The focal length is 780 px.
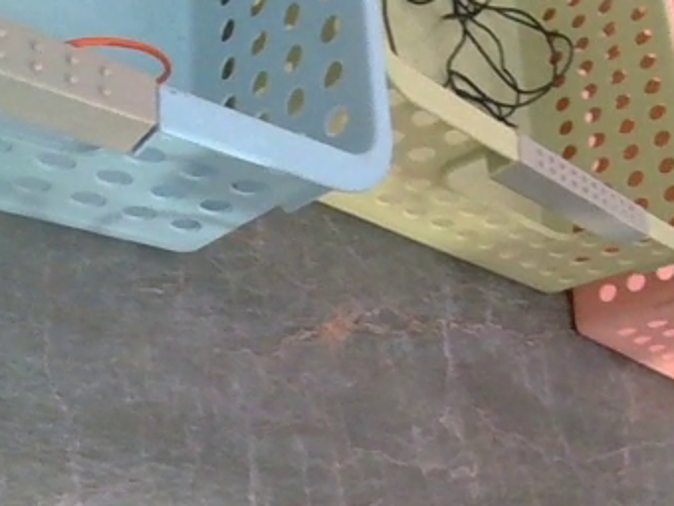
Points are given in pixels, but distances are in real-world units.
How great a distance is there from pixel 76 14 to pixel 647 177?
0.847 feet

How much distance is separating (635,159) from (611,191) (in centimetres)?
10.9

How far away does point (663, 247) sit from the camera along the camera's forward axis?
315 mm

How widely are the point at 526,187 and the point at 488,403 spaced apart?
0.11m

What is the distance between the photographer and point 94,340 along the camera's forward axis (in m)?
0.22

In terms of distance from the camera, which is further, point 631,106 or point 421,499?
point 631,106

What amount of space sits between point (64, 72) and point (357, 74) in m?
0.09

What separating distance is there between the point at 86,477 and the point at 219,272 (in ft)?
0.26

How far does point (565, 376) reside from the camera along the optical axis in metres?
0.37

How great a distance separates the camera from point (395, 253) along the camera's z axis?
0.32 m

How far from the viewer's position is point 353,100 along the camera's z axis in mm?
205

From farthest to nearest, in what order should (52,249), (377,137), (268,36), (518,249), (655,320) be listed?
(655,320) > (518,249) > (268,36) > (52,249) > (377,137)

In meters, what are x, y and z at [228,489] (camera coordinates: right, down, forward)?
(-0.033, 0.071, 0.230)

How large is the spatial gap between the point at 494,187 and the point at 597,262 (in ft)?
0.32

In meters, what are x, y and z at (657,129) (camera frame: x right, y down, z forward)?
(0.151, -0.058, 0.373)

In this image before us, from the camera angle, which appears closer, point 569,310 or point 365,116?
point 365,116

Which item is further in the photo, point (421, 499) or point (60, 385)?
point (421, 499)

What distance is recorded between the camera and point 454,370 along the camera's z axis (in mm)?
320

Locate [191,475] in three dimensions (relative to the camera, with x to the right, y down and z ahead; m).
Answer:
(-0.043, 0.065, 0.224)

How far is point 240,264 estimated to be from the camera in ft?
0.86

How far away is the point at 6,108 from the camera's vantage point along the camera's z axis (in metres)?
0.14

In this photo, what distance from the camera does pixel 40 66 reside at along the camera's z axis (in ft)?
0.45

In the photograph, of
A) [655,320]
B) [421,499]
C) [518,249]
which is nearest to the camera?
[421,499]
